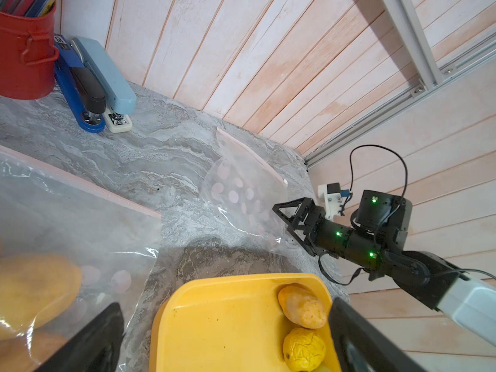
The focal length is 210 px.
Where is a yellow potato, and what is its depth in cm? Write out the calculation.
Position in the image: (5, 297)
Endpoints: (1, 258), (20, 335)
Span in pixels = √((20 - 1)² + (335 - 258)²) = 79 px
True span ≈ 6.0 cm
Depth = focal length · true span / span in pixels = 210 · 6.0 / 79 = 15.9 cm
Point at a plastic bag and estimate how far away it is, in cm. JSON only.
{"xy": [73, 241], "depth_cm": 25.8}
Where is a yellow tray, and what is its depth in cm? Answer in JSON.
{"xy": [222, 326], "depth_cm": 32.4}
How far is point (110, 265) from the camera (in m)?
0.272
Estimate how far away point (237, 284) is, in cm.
31.5
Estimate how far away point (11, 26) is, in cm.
21.6
